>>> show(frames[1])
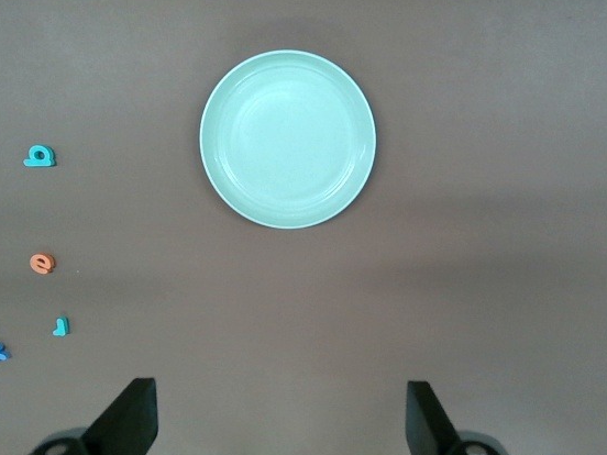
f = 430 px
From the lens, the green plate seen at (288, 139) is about 20 in away.
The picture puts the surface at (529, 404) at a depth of 24 in.
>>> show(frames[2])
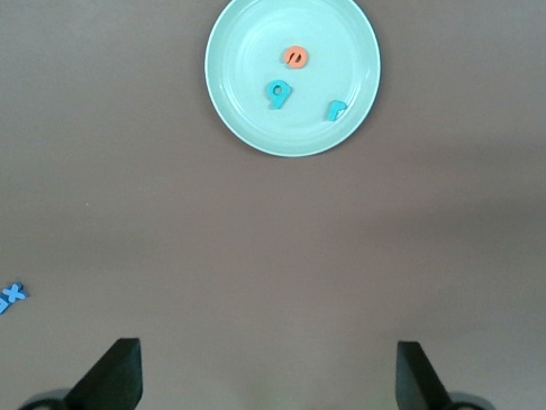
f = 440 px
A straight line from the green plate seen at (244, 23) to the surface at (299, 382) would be 20 in long.
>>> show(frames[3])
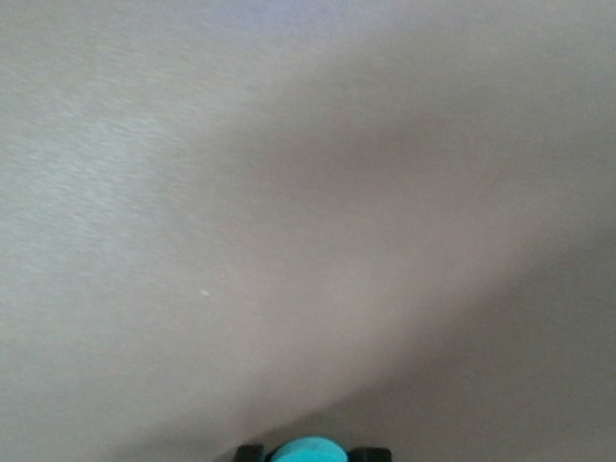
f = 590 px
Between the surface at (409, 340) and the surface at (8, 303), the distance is 4 in.
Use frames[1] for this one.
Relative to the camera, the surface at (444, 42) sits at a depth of 19 in.
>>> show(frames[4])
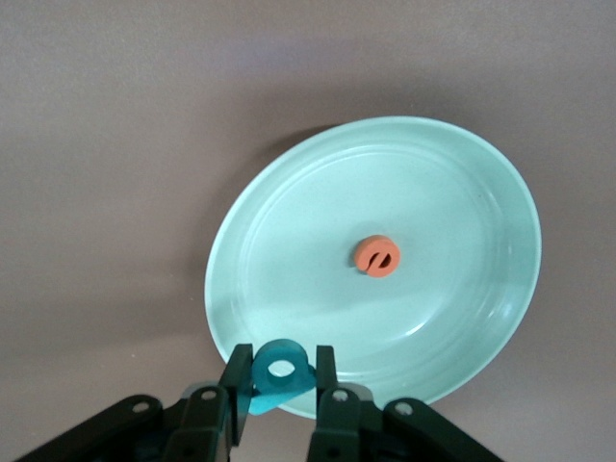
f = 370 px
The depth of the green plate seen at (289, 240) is 8 in.
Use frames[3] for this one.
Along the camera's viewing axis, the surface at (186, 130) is 6 in out.
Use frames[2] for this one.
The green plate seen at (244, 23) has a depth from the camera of 19 in.
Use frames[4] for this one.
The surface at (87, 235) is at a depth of 8 in.
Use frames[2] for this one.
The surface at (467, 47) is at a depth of 19 in.
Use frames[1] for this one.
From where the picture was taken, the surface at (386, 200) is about 21 in away.
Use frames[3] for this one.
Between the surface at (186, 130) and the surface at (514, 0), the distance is 3 in.
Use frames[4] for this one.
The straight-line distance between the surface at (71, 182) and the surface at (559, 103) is 11 in.
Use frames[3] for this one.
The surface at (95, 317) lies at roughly 6 in from the camera.
